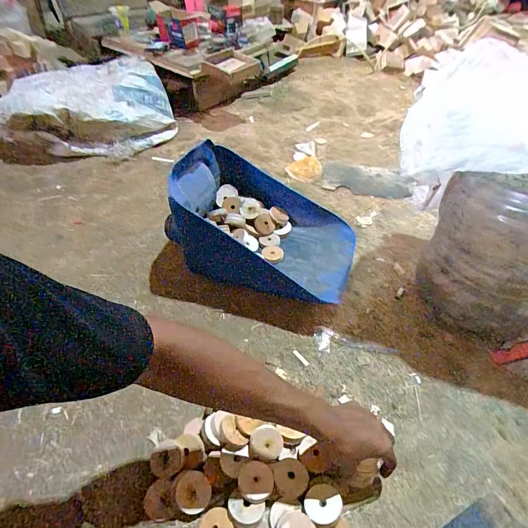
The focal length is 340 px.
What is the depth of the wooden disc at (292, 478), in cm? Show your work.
Opposite edges: (290, 458), (290, 504)
Physical span: about 6.8 cm
Span in the image = 504 - 458 = 46 px
Distance from the camera = focal length * physical span / span in the image = 340 * 6.8 / 46 = 50.3 cm
